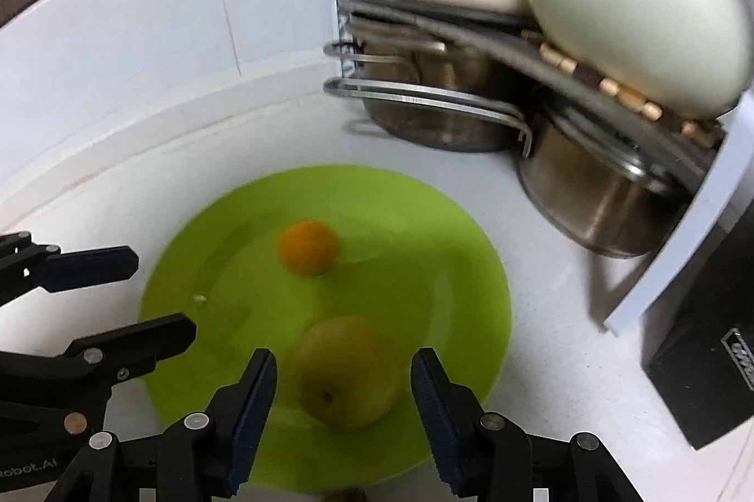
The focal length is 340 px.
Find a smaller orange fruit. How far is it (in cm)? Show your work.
Location: (306, 244)
Opposite edges: (278, 248), (339, 248)
Apparent span = 339 − 278 = 61 px
Real span ≈ 3.7 cm
Depth = focal length × real span / apparent span = 340 × 3.7 / 61 = 20.6 cm
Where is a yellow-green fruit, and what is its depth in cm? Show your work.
Location: (346, 362)
Opposite edges: (296, 383), (401, 362)
Apparent span = √((401 − 296)² + (383 − 362)²) = 107 px
Real span ≈ 4.5 cm
Depth = focal length × real span / apparent span = 340 × 4.5 / 107 = 14.3 cm
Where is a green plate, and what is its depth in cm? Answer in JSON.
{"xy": [417, 267], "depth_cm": 21.1}
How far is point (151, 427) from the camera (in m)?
0.158
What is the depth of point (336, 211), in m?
0.245
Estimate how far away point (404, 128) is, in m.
0.298
